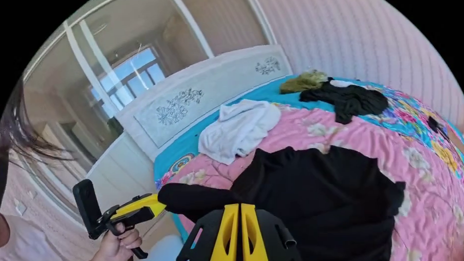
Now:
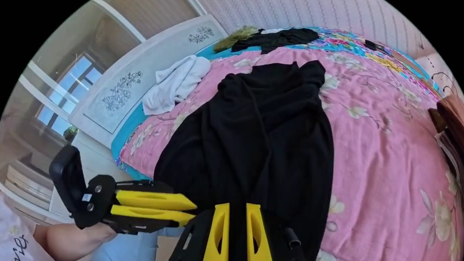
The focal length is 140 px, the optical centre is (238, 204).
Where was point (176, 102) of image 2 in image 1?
[236, 156]
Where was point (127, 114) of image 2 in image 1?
[178, 133]
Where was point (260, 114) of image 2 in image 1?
[337, 251]
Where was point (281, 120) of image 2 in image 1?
out of view
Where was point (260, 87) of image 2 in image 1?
[337, 189]
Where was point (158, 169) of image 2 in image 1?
hidden
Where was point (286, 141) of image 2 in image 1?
out of view
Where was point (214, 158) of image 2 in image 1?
out of view
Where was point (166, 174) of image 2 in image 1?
out of view
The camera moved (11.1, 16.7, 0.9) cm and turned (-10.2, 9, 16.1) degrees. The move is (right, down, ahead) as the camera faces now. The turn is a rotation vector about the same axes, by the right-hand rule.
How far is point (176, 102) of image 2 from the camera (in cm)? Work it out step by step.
In image 1: (236, 156)
Lens distortion: too large to triangulate
Depth ≈ 46.4 cm
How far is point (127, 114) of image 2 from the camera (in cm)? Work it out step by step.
In image 1: (178, 133)
Lens distortion: too large to triangulate
Depth ≈ 74.6 cm
